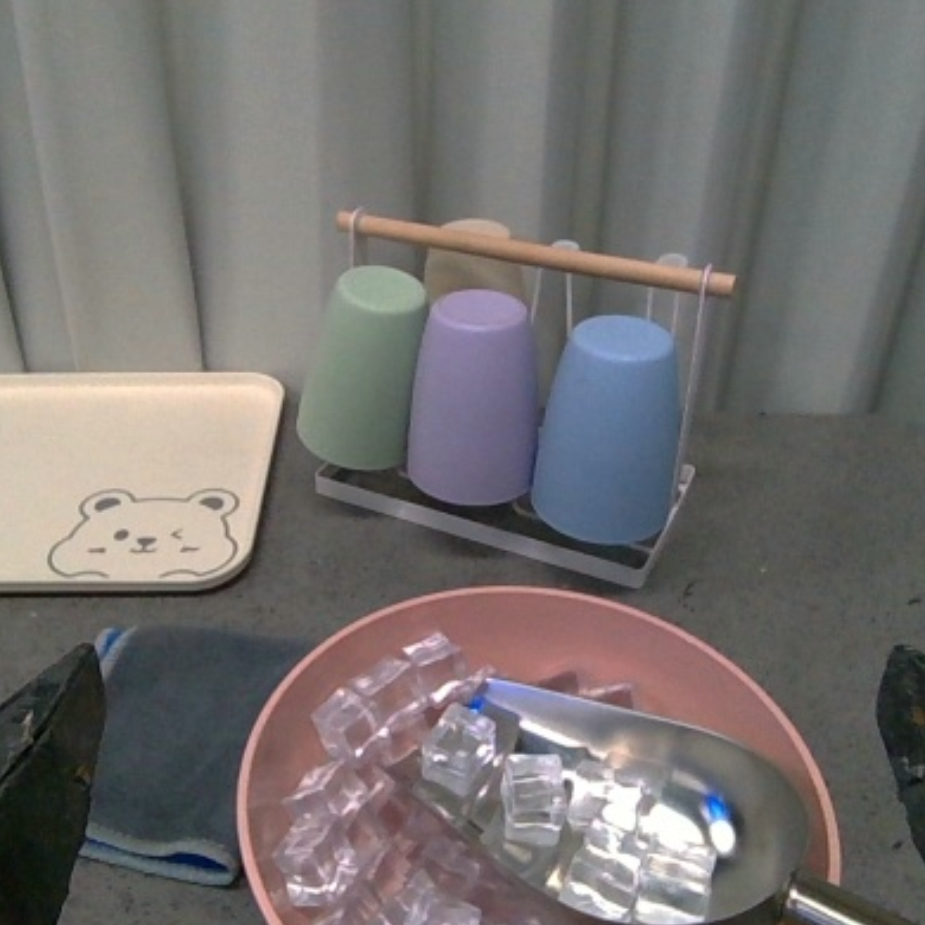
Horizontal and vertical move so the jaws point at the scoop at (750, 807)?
Aligning the claw with the scoop at (750, 807) in the gripper frame takes 10.7cm to the right and 18.2cm down.
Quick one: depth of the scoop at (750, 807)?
From the viewpoint of this photo, the scoop at (750, 807) is 30.6cm away.
